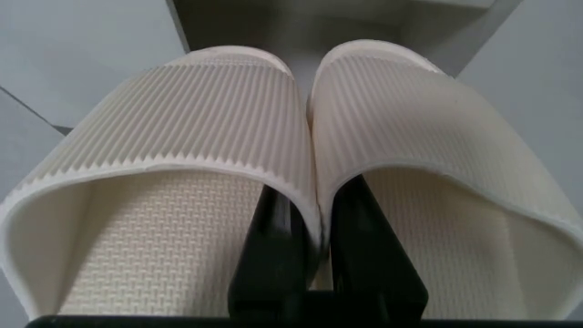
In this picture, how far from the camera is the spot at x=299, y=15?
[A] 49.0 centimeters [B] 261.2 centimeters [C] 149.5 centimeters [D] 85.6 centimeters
A
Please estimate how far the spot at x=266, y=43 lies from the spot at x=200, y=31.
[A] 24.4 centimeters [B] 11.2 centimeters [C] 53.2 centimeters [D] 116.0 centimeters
B
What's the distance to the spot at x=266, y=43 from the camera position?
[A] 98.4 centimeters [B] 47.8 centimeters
B
